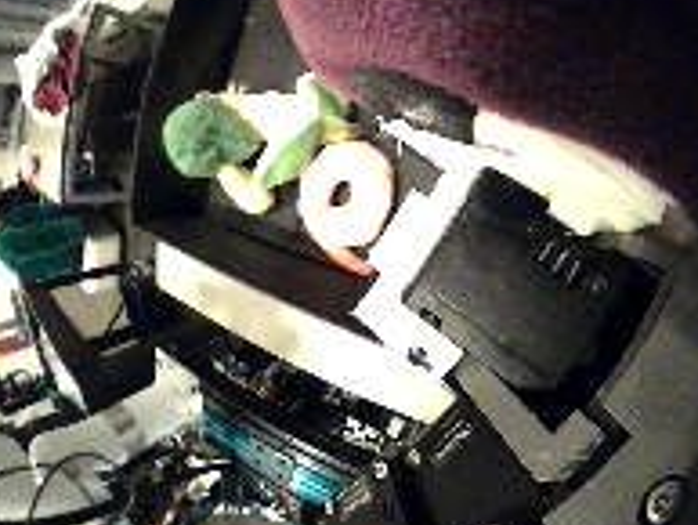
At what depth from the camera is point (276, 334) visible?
42.0 centimetres

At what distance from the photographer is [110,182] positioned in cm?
151.6

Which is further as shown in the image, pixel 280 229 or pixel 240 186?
pixel 280 229

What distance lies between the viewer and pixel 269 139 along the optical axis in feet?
0.965

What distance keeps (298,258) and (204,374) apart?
318mm

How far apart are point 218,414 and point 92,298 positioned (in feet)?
8.696

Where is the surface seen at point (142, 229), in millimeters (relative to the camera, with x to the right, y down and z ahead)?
(-265, -41, 292)

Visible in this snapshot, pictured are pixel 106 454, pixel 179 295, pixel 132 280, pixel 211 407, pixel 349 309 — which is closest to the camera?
pixel 349 309

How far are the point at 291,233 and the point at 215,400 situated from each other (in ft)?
1.113

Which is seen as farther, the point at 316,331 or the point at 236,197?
the point at 316,331

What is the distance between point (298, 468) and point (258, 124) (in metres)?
0.530

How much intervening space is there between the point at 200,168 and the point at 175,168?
131 millimetres

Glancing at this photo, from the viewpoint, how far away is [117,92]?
1.415 m

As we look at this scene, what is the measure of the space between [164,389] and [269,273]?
38.9 centimetres

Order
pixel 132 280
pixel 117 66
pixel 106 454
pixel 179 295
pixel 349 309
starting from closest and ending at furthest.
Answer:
pixel 349 309 → pixel 106 454 → pixel 179 295 → pixel 132 280 → pixel 117 66

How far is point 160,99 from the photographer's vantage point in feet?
0.895

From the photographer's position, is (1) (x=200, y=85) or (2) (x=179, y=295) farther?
(2) (x=179, y=295)

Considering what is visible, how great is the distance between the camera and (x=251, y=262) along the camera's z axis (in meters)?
0.287

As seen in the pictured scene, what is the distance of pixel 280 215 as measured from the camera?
367 millimetres

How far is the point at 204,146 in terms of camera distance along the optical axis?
0.788 ft

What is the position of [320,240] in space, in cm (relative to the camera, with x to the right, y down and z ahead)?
(-3.5, -2.6, 32.8)

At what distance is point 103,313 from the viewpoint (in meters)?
1.889

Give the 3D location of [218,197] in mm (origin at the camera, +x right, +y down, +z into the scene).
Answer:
(-209, -105, 402)
